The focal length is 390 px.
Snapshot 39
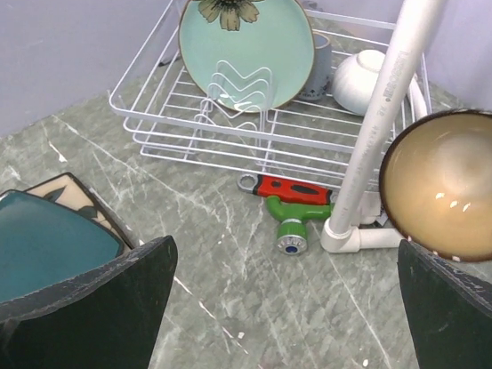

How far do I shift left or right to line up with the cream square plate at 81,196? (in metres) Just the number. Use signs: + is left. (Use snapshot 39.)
+0.275
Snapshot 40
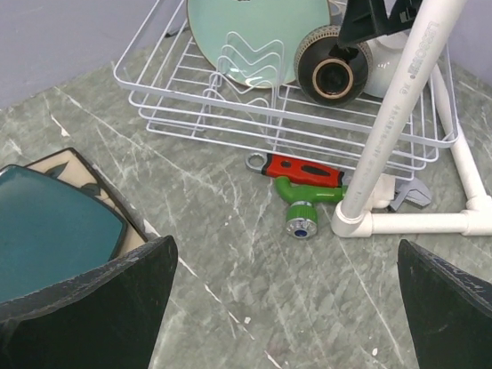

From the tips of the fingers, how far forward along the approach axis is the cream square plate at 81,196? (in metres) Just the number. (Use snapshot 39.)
0.228
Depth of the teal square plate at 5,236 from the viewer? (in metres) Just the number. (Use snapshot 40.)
0.404
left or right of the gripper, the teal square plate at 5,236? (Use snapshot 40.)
left
